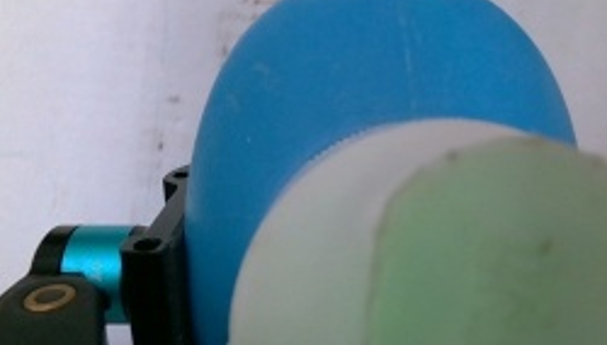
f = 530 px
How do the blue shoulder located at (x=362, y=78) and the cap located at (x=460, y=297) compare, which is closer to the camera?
The cap.
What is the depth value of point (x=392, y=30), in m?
Roughly 0.08 m.
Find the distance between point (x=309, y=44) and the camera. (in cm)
Roughly 8 cm.
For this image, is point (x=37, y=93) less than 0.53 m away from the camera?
Yes.
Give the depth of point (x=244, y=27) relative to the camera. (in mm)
Roughly 342 mm.
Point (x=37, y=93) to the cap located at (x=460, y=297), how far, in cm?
Roughly 36 cm.
